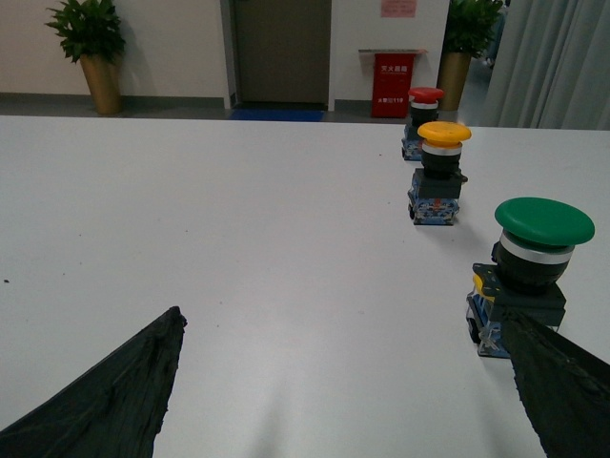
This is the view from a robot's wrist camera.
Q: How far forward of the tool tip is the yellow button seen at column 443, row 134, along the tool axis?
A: 19.1 cm
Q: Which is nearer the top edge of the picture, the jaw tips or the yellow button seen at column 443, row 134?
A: the yellow button seen at column 443, row 134
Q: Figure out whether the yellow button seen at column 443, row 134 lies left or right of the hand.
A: right
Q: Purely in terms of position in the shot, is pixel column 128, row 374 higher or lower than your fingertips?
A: lower
